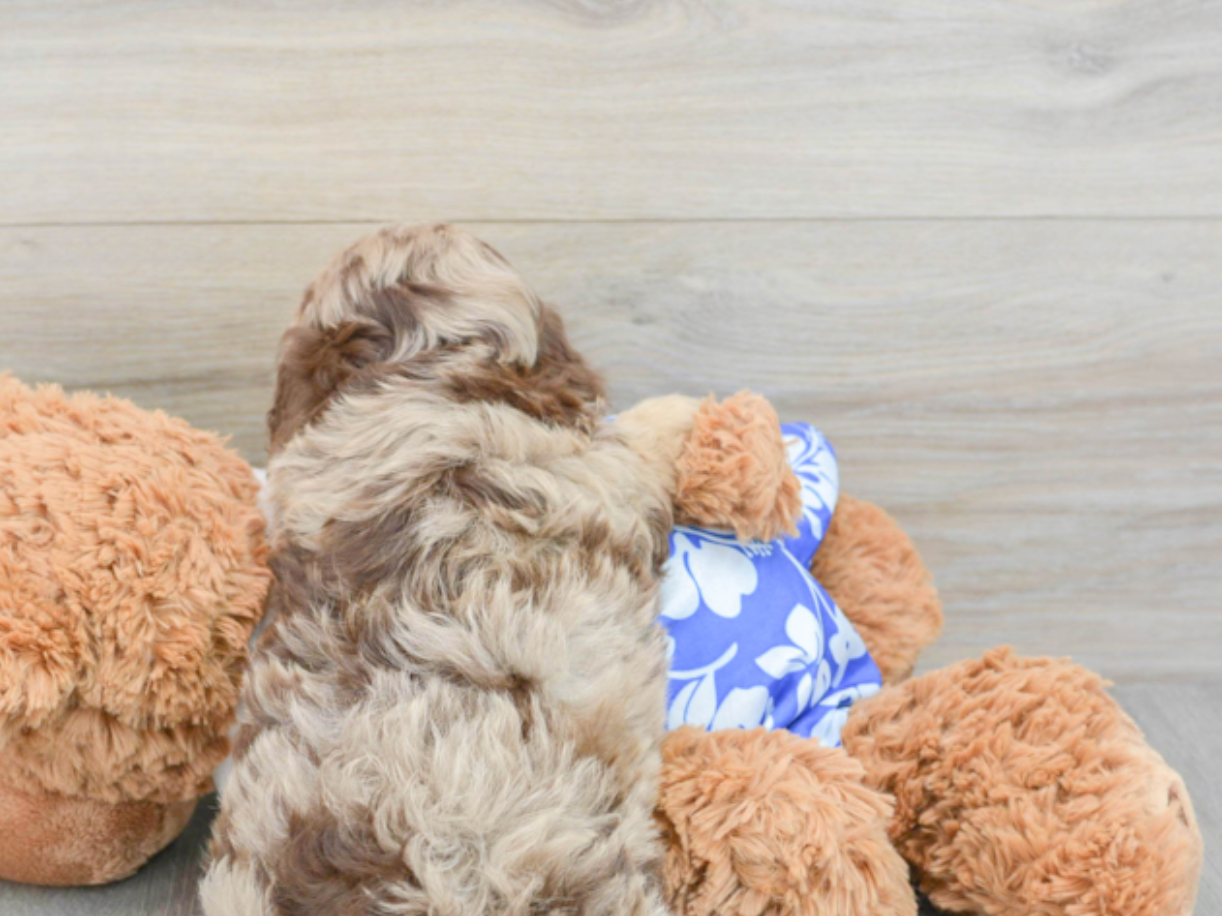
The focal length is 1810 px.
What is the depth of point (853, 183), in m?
0.622
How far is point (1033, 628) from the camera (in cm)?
69.5
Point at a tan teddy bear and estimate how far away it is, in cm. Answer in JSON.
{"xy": [37, 620], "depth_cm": 51.1}
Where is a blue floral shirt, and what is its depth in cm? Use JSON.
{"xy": [765, 620], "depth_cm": 55.7}
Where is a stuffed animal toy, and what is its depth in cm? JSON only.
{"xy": [773, 748], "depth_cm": 52.3}
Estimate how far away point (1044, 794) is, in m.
0.524
